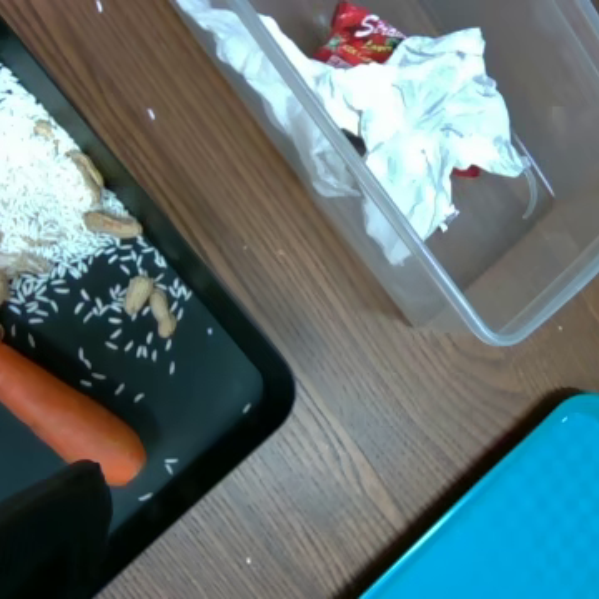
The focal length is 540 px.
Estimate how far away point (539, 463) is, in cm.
39.3
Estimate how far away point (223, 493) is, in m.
0.314
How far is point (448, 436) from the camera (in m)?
0.370
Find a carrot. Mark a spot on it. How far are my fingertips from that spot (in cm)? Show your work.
Where the fingertips would meet: at (363, 493), depth ≈ 9.5 cm
Carrot: at (69, 421), depth ≈ 26.3 cm
Forward = object depth − fingertip depth = 26.3 − 9.5 = 16.8 cm
Right of the fingertips ≈ -14.6 cm
Down from the fingertips ≈ 2.5 cm
Distance = √(forward² + right² + down²) = √(16.8² + (-14.6)² + 2.5²) = 22.4 cm
